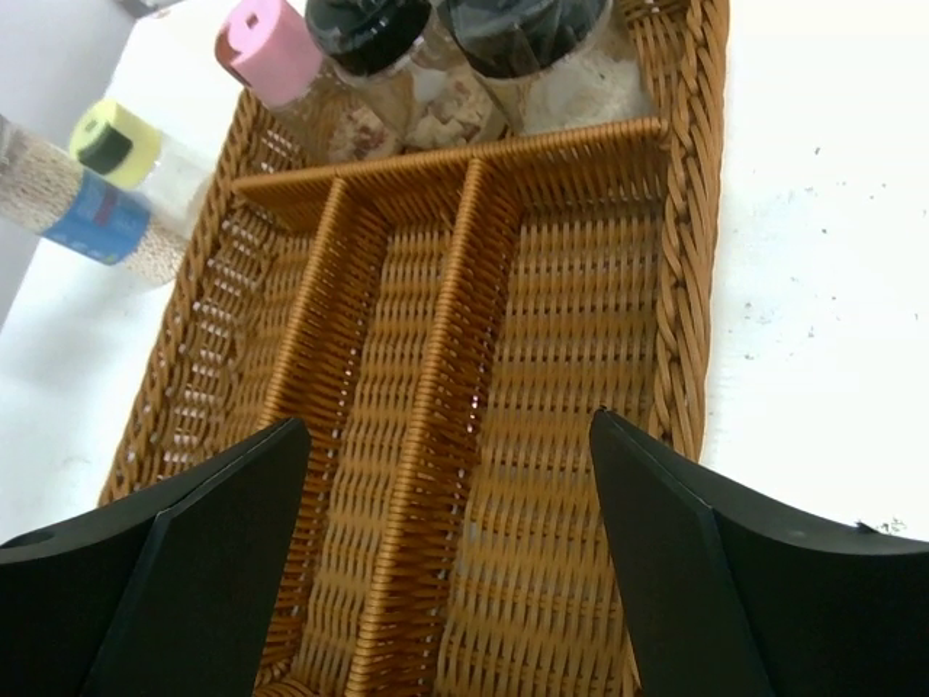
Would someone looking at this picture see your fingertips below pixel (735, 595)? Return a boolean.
False.
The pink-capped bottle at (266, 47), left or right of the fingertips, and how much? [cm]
Left 9.2 cm.
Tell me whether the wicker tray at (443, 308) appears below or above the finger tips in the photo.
Above.
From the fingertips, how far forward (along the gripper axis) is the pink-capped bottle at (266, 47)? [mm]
213 mm.
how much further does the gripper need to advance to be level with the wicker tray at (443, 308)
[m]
0.090 m.
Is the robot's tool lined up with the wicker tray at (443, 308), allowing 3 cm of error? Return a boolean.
False
